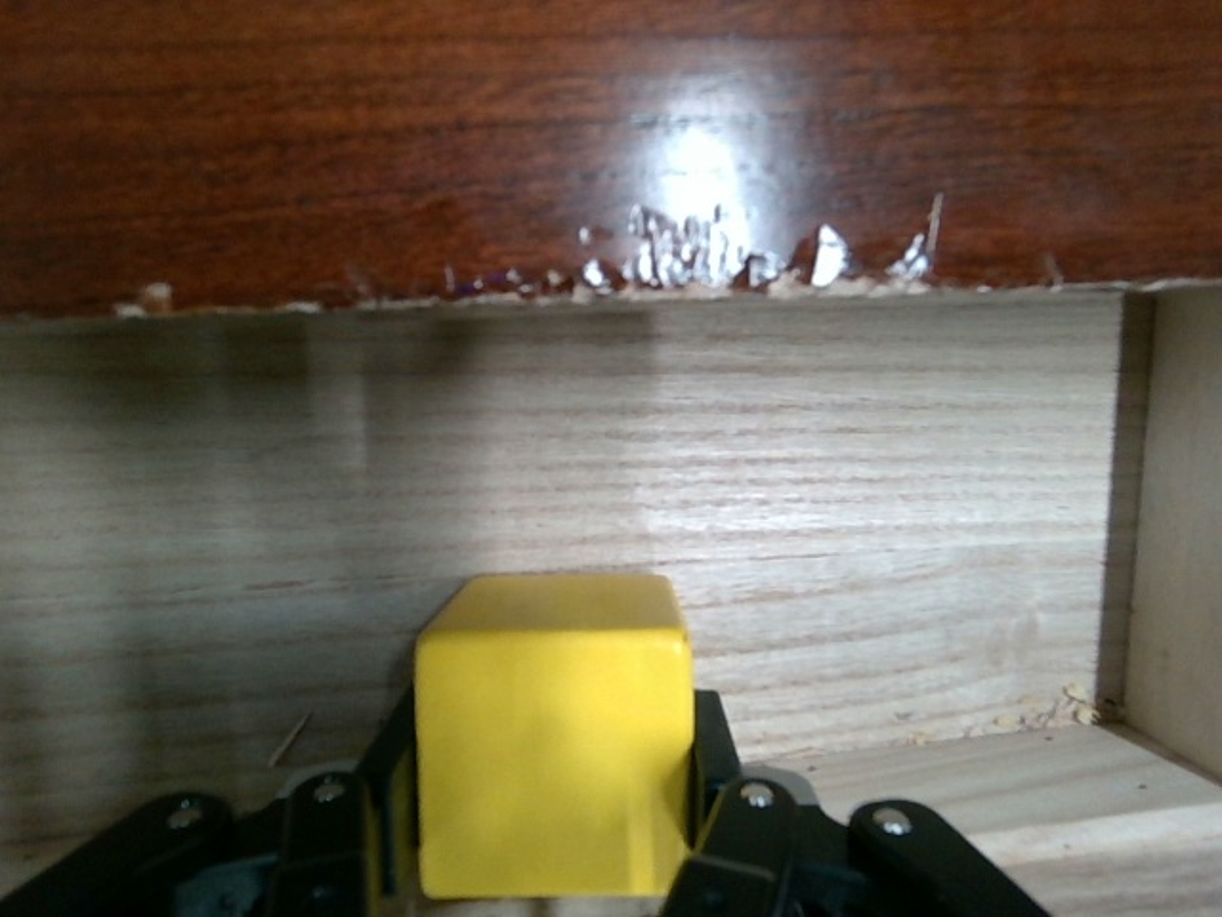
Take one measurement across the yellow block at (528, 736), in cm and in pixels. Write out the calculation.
Actual span ~ 5.0 cm
Opposite edges: (417, 736), (692, 736)
Span in pixels = 692 - 417 = 275 px
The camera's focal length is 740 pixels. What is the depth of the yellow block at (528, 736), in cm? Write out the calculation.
Depth = focal length * actual span / span in pixels = 740 * 5.0 / 275 = 13.5 cm
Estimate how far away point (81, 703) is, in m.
0.168
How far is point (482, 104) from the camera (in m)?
0.086
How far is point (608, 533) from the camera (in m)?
0.183
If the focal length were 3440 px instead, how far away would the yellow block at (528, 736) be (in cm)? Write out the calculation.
Depth = focal length * actual span / span in pixels = 3440 * 5.0 / 275 = 62.5 cm
